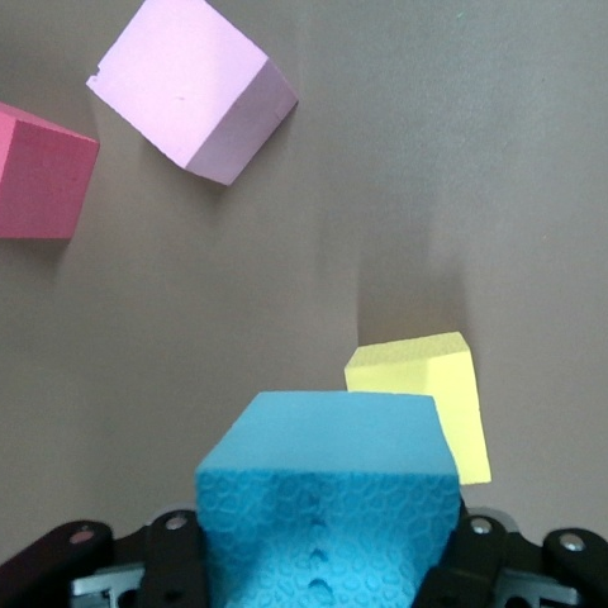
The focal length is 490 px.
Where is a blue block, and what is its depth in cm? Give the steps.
Pixel: (327, 493)
Edges: (198, 500), (460, 500)
Apparent size = 460 − 198 = 262 px
Physical size ≈ 5.9 cm
Distance = focal length × physical size ÷ apparent size = 490 × 5.9 ÷ 262 = 11.0 cm
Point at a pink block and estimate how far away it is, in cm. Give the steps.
Pixel: (181, 75)
Edges: (149, 138), (238, 32)
Apparent size = √((238 − 149)² + (138 − 32)²) = 138 px
Physical size ≈ 6.2 cm
Distance = focal length × physical size ÷ apparent size = 490 × 6.2 ÷ 138 = 22.0 cm
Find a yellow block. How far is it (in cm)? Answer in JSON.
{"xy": [432, 366], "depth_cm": 22.6}
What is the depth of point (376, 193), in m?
0.276
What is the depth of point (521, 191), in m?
0.270
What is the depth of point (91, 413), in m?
0.308
